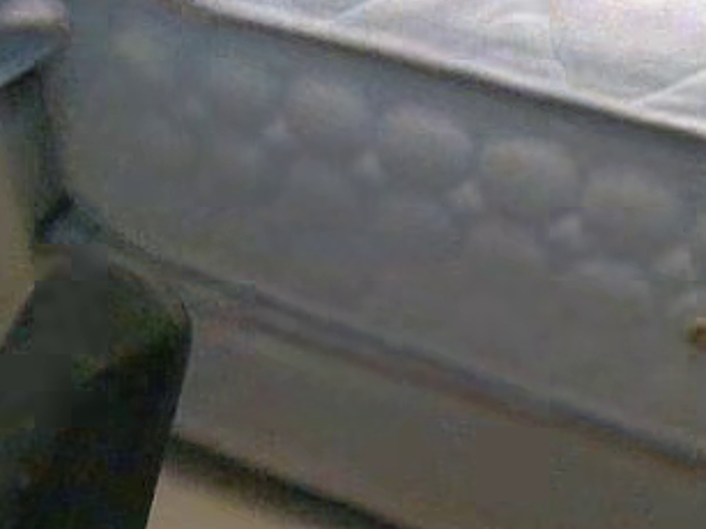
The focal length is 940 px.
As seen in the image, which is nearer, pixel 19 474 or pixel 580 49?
pixel 19 474

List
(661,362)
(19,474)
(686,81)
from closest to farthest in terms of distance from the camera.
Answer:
(19,474) → (686,81) → (661,362)

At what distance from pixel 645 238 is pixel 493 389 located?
0.607ft

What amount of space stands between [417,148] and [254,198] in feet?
0.47

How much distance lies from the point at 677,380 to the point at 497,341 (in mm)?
122

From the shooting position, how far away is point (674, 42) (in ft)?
1.61

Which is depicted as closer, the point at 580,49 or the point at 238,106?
the point at 580,49

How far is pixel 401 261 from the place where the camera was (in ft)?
2.10

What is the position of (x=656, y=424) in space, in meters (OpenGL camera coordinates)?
(0.203, -0.107, -0.618)

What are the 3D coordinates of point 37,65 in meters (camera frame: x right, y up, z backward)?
(-0.228, 0.144, -0.688)

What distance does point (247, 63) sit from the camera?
60.1 cm

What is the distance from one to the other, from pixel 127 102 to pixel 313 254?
0.557ft

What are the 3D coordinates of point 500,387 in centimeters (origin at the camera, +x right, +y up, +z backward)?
(10.5, -8.8, -66.8)

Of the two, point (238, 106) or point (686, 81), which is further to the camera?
point (238, 106)

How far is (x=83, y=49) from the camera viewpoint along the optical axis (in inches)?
25.92

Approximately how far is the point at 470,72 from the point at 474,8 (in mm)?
37

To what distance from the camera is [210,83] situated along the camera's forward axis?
0.62 meters

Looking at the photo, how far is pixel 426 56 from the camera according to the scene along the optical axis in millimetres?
542

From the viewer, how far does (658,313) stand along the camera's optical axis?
0.56m

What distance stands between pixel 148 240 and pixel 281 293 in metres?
0.12

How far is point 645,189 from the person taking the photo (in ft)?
1.71

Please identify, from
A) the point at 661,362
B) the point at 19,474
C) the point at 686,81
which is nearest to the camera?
the point at 19,474

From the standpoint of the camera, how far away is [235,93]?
619mm
